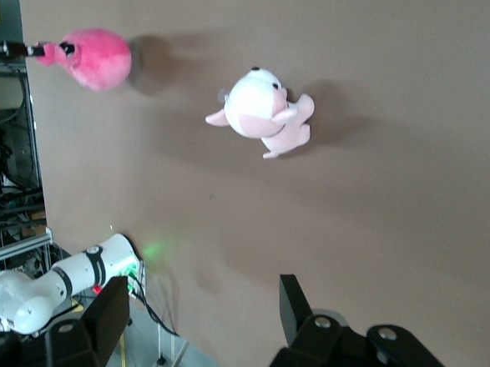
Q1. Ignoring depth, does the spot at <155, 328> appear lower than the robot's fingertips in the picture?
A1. Yes

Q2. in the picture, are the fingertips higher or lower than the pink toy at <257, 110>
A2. Lower

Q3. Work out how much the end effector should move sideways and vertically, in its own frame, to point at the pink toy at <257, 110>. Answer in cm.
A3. Right 7 centimetres and up 11 centimetres

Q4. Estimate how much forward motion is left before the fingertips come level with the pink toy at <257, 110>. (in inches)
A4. Roughly 14 inches

